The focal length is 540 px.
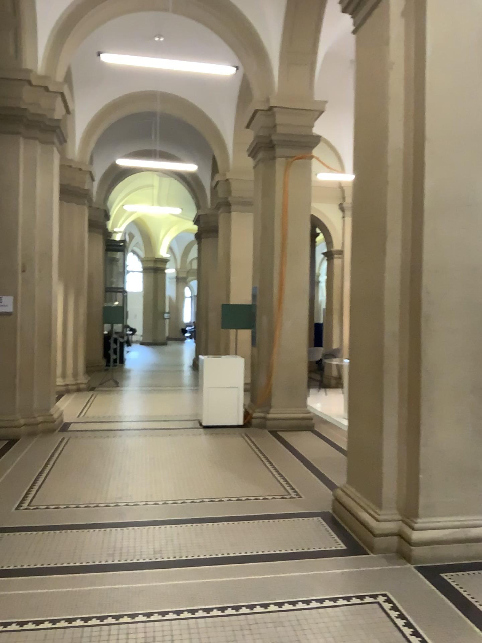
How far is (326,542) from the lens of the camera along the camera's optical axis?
3.79 m

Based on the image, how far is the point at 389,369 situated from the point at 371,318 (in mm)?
418

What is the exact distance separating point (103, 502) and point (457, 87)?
412cm

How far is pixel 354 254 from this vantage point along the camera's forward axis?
421cm

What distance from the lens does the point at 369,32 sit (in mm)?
4020

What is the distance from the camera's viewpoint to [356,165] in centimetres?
412

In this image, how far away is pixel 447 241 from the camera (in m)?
3.64

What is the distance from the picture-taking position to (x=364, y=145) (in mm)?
4062

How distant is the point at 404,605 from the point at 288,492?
183 cm

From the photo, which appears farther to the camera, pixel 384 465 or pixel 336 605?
pixel 384 465

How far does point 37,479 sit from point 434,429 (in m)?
3.46

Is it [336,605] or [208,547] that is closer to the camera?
[336,605]

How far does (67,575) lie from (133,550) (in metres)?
0.49

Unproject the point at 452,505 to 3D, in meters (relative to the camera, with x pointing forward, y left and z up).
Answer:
(3.68, -1.44, -1.27)

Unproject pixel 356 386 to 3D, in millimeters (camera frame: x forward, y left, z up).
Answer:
(4117, -876, -514)

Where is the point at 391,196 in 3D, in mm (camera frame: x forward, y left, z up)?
(3859, -1073, 887)

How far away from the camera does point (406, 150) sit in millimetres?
3771

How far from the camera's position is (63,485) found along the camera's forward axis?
15.7 ft

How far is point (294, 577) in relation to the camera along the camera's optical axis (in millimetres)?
3285

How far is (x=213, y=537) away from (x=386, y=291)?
7.13ft
